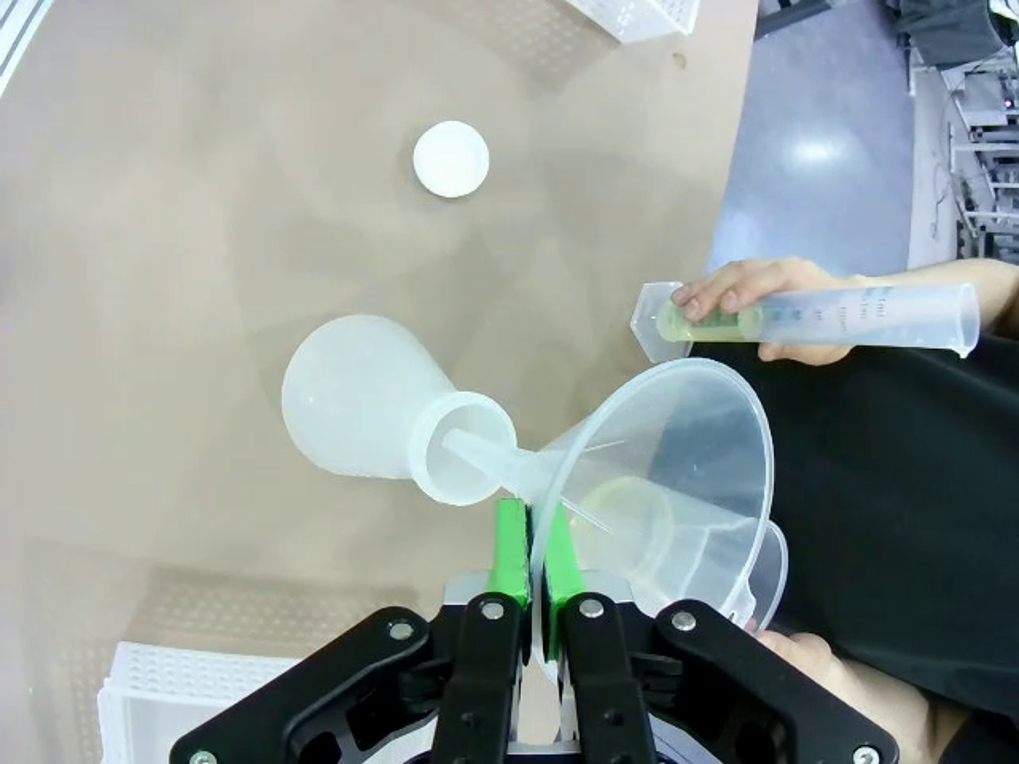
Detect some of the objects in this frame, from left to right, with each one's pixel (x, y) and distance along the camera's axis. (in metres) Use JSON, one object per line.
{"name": "white plastic basket", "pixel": [152, 696], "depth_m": 0.254}
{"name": "white round cap", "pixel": [451, 159], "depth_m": 0.379}

